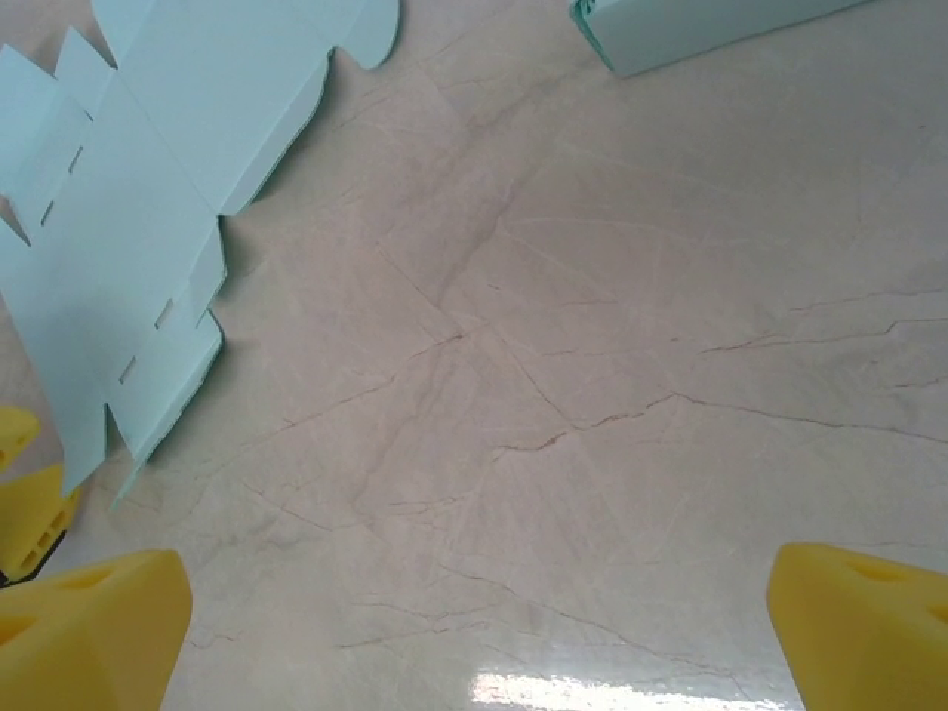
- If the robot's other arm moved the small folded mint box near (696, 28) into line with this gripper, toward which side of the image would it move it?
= left
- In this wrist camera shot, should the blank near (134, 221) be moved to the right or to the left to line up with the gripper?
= right
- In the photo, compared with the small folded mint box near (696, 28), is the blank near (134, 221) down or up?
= down
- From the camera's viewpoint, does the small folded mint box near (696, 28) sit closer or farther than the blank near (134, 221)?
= closer
